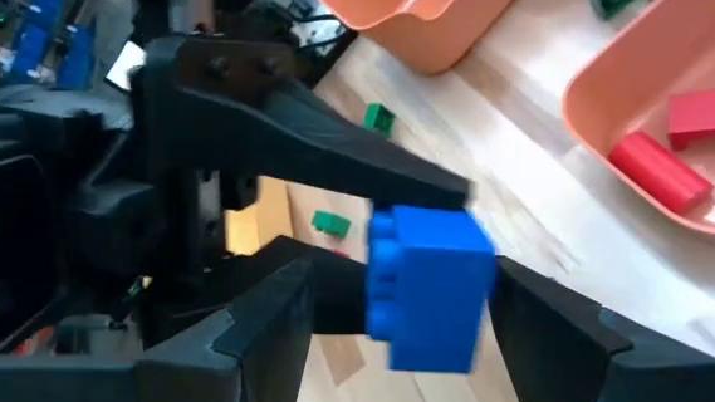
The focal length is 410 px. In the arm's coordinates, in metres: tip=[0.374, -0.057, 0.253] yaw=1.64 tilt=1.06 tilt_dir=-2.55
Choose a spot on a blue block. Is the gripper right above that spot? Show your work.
Blue block: pixel (436, 285)
Where the gripper would land: (620, 368)
Error right in the image ~ 0.018 m (as if seen from straight overhead; perspective puts the point's pixel left of the landing spot)
Error up in the image ~ -0.009 m (as if seen from straight overhead; perspective puts the point's pixel above the landing spot)
Image right, in the arm's axes = (cos(yaw), sin(yaw)) = (cos(1.64), sin(1.64)) = (-0.069, 0.998)
Image up, in the arm's axes = (-sin(yaw), cos(yaw)) = (-0.998, -0.069)
Move = error right * image right + error up * image up = 0.018 * (-0.069, 0.998) + (-0.009) * (-0.998, -0.069) = (0.008, 0.019) m
Target = tip + move = (0.374, -0.057) + (0.008, 0.019) = (0.382, -0.038) m
Distance to move = sqrt(0.008**2 + 0.019**2) = 0.021 m
Lined up (within 0.02 m)? 0.021 >= 0.02, so no
